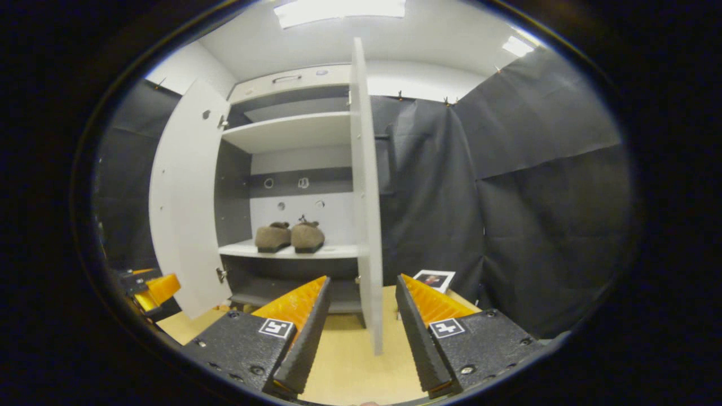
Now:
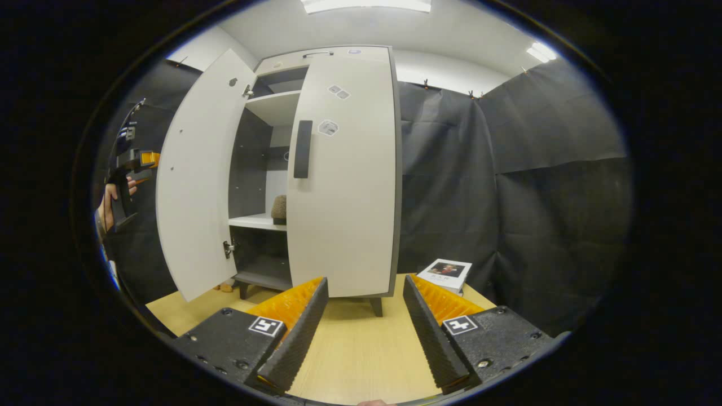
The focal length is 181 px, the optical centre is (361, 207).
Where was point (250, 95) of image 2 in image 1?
[225, 125]
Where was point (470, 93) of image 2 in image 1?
[445, 100]
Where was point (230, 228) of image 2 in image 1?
[220, 256]
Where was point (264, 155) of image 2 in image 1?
[245, 183]
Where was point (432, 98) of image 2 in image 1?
[407, 110]
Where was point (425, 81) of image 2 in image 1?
[399, 92]
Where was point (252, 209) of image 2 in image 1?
[240, 236]
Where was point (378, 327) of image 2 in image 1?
[365, 339]
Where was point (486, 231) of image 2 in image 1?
[471, 237]
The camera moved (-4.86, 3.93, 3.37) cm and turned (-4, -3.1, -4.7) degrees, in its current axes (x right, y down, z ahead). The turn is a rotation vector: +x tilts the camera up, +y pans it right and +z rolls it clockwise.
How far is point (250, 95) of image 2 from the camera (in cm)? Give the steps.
Match in image 1: (225, 125)
Lens distortion: too large to triangulate
Depth ≈ 41.8 cm
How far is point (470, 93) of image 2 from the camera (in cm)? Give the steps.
Match in image 1: (445, 100)
Lens distortion: too large to triangulate
Depth ≈ 91.3 cm
